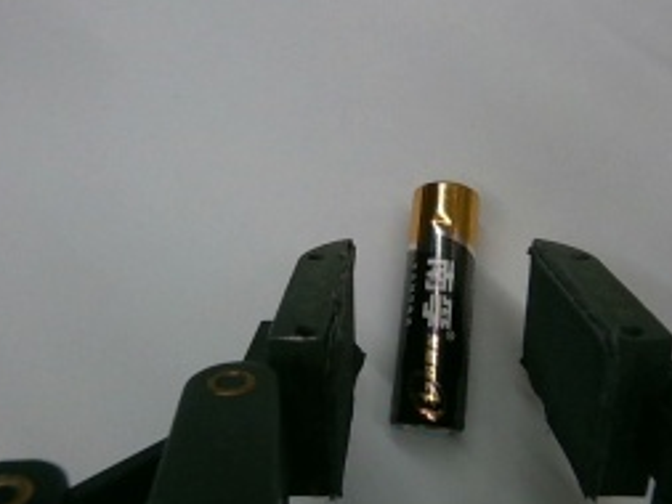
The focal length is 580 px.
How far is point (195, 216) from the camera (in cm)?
13.7
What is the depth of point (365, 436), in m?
0.115
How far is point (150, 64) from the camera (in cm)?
15.6
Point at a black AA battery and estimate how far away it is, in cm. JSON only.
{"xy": [434, 314], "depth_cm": 11.2}
